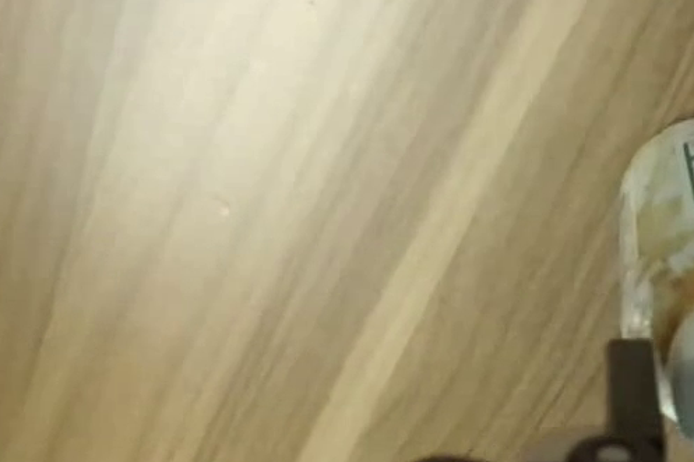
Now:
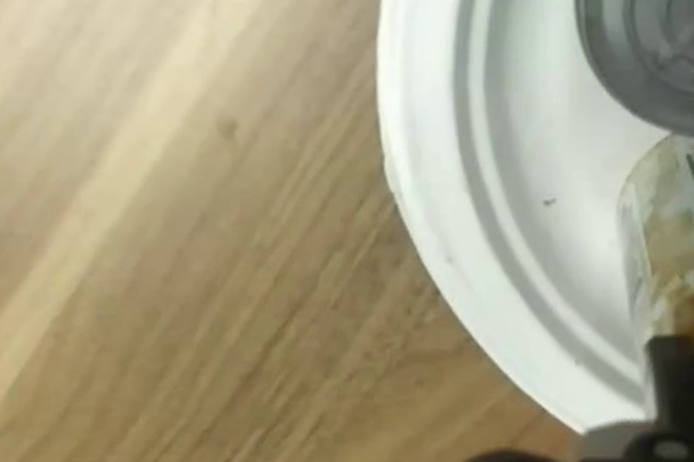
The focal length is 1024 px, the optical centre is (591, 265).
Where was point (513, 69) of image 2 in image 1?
out of view
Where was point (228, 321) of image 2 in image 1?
[609, 257]
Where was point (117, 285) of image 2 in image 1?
[499, 236]
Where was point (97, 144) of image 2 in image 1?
[474, 90]
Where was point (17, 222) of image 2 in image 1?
[400, 186]
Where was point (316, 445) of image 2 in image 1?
out of view
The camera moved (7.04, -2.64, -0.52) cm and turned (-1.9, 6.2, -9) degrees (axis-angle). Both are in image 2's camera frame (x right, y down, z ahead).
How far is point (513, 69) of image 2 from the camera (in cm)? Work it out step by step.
Match in image 1: out of view, so can't triangulate
Estimated depth ≈ 22.7 cm
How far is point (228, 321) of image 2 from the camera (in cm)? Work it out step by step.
Match in image 1: (609, 257)
Lens distortion: small
Without the rotation = (609, 257) rotated by (1.9, -6.2, 9) degrees = (502, 217)
Shift in x = 502 - 228 = 274 px
Pixels from centre = 502 - 591 = -89 px
Depth = (focal length × move right - pixels from centre × move ahead) / shift = (1024 × 7.04 - (-89) × (-0.52)) / 274 = (7208.96 - 46.28) / 274 = 7162.68 / 274 = 26.1 cm
